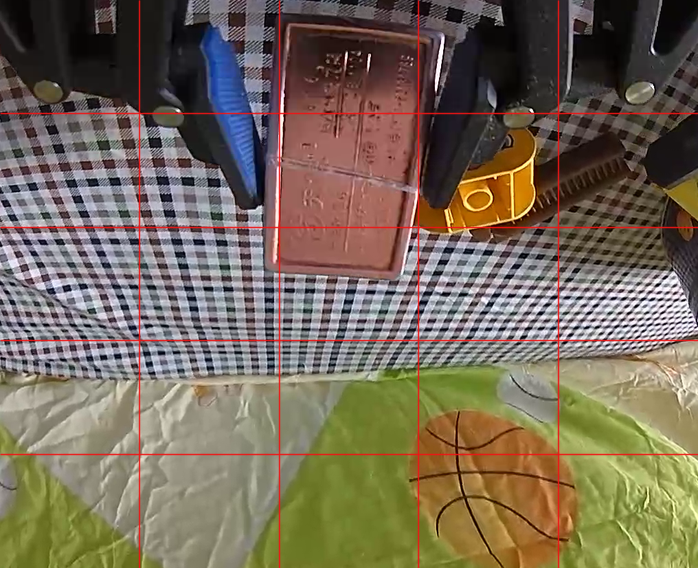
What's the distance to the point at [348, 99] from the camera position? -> 9.8 centimeters
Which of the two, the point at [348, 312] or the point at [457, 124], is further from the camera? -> The point at [348, 312]
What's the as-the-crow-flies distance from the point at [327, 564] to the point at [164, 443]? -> 17.8 centimeters
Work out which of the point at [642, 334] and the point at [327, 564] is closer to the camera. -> The point at [327, 564]
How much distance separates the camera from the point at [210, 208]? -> 21.5 centimeters
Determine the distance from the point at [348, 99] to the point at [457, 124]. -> 2.9 centimeters
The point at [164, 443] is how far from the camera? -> 33.5 centimeters
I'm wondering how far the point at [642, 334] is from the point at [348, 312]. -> 34.1 centimeters
